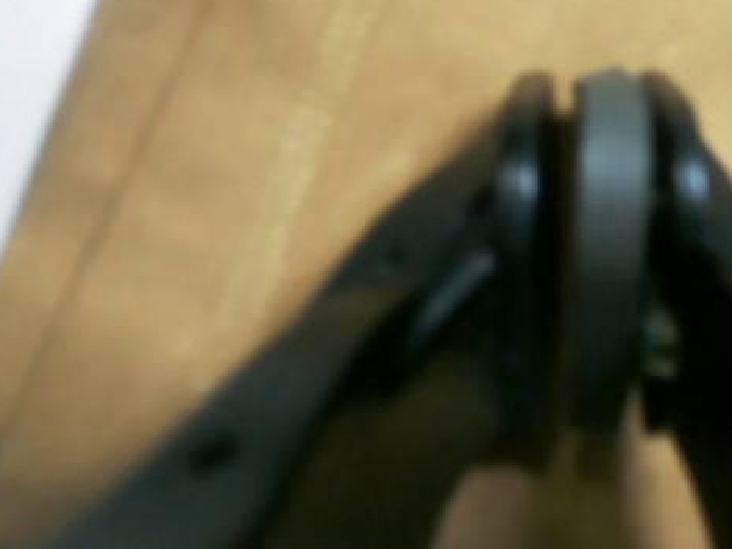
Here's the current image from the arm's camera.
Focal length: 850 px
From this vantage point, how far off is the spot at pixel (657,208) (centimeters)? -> 9.3 centimeters
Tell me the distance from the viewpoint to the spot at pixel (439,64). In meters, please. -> 0.126 meters
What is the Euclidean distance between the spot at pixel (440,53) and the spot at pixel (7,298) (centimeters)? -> 6.4 centimeters
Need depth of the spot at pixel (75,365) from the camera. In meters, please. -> 0.118 meters
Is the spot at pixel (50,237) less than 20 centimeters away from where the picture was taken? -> Yes
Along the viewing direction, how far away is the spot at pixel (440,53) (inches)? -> 5.0 inches
